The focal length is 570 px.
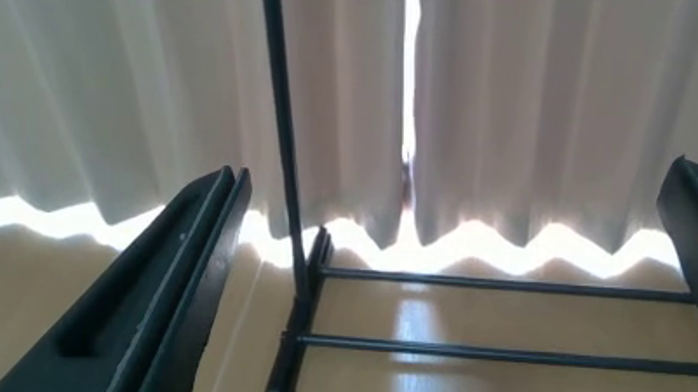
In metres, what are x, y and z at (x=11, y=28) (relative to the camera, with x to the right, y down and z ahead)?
(-0.551, -0.275, 1.008)

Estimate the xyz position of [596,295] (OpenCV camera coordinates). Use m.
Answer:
(0.450, 0.180, 1.000)

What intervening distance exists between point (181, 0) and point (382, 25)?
0.312 meters

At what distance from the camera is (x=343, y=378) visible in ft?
3.005

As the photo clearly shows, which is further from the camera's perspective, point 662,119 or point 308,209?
point 308,209

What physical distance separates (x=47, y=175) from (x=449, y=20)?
33.19 inches

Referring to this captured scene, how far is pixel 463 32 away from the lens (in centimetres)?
87.8

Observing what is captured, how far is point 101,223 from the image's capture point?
1239 millimetres

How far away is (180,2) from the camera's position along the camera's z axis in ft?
3.026

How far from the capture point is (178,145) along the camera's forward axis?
43.03 inches

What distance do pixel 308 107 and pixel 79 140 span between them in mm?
438

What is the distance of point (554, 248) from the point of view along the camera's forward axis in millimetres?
1089

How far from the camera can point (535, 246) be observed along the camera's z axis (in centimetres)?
109.2

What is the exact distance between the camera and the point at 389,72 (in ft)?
3.045

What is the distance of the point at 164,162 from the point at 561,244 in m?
0.786

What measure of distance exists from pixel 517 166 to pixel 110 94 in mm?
736

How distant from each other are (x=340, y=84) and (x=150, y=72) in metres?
0.323

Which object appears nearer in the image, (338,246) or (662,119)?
(662,119)

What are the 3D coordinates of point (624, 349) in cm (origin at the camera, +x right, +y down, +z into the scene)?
(45.8, 25.5, 90.9)

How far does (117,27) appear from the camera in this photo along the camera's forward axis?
1.001m

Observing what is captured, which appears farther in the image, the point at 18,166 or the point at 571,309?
the point at 18,166
